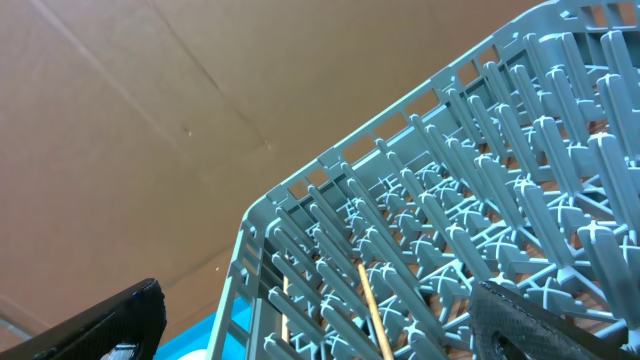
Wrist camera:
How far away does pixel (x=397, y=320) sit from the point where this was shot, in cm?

I'd estimate 27.5cm.

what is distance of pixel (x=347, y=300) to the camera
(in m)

Depth: 0.314m.

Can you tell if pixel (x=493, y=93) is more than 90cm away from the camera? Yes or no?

No

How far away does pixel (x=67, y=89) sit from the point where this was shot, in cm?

The depth is 57.3cm.

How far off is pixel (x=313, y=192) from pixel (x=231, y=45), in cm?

That's roughly 29.1cm.

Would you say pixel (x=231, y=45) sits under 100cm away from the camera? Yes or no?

Yes

